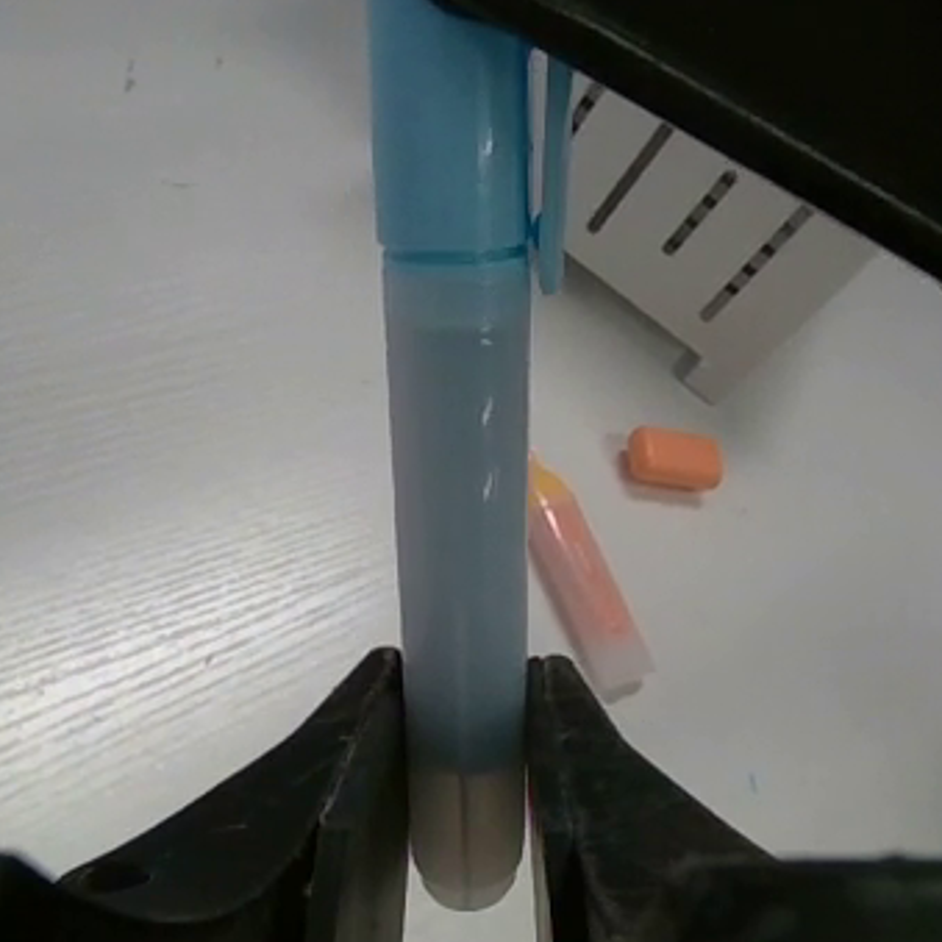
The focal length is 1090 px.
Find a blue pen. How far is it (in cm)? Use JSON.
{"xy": [445, 73], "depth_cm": 8.8}
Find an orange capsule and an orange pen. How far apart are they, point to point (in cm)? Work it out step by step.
Orange capsule: pixel (662, 457), depth ≈ 45.0 cm
Orange pen: pixel (565, 546), depth ≈ 41.3 cm
Difference in the image plane ≈ 5.6 cm
Depth difference = 45.0 - 41.3 = 3.7 cm
Total distance = sqrt(difference in the image plane^2 + depth difference^2) = sqrt(5.6^2 + 3.7^2) = 6.7 cm
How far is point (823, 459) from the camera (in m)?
0.523
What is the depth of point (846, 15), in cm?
8.2
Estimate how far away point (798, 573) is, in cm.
48.1
